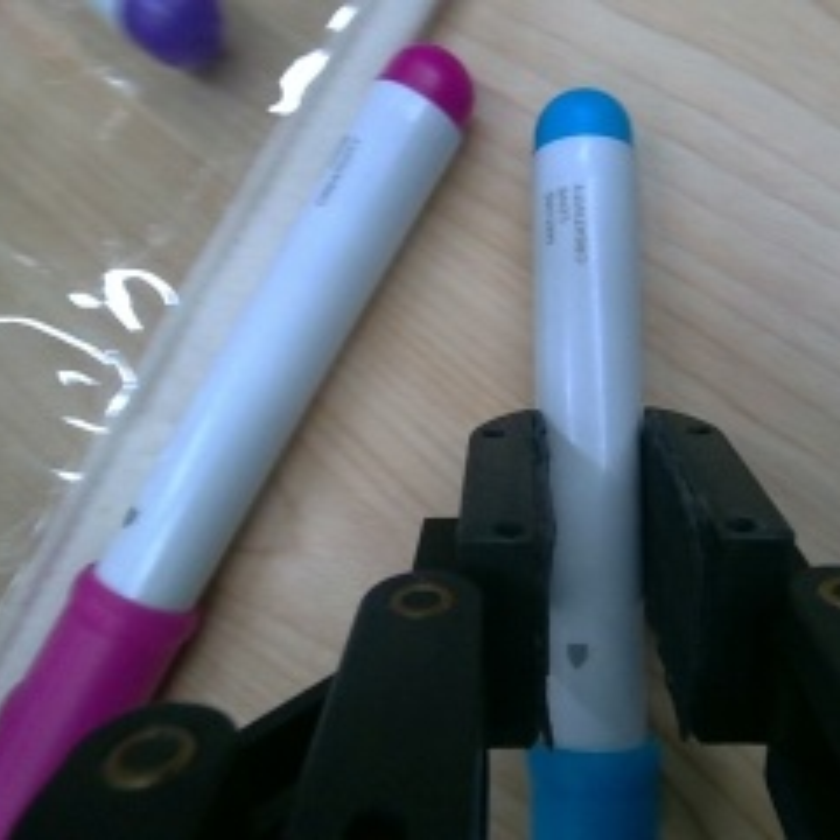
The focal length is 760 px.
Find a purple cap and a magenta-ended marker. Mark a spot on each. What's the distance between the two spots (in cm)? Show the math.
Purple cap: pixel (421, 68), depth: about 10.9 cm
Magenta-ended marker: pixel (127, 621), depth: about 10.4 cm
Difference across the image: about 8.8 cm
Depth difference = 10.9 - 10.4 = 0.5 cm
Total distance = sqrt(difference across the image^2 + depth difference^2) = sqrt(8.8^2 + 0.5^2) = 8.8 cm
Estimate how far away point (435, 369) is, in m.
0.118
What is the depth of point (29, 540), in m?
0.121
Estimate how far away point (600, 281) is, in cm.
8.7
